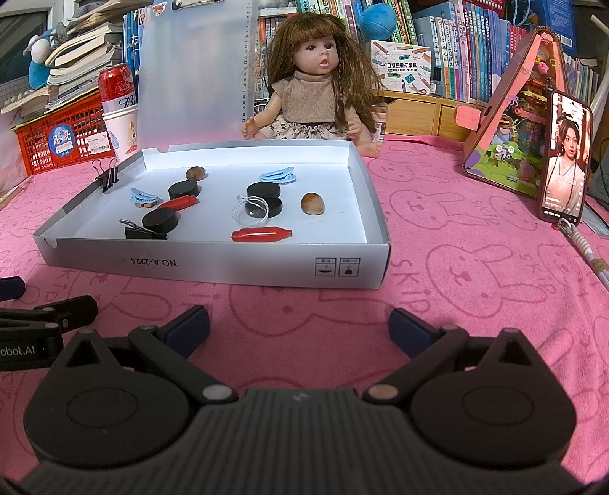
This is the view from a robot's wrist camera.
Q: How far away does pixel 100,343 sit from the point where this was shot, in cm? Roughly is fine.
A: 7 centimetres
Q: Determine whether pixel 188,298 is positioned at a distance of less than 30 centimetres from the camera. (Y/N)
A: Y
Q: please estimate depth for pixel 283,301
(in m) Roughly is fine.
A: 0.17 metres
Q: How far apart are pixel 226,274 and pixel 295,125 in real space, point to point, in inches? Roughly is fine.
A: 13 inches
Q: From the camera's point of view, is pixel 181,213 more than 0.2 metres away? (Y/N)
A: Y
